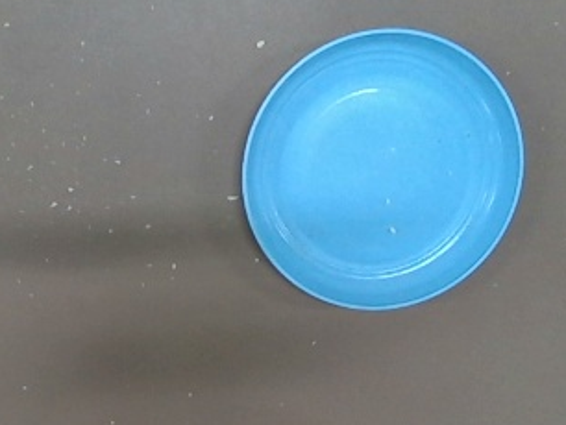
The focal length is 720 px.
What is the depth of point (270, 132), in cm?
50.6
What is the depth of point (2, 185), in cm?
53.0
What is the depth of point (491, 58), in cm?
50.5
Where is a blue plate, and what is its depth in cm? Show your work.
Pixel: (383, 159)
Edge pixels: (243, 170), (522, 170)
Apparent size = 522 - 243 = 279 px
Real size ≈ 19.8 cm
Depth = focal length · real size / apparent size = 720 · 19.8 / 279 = 51.1 cm
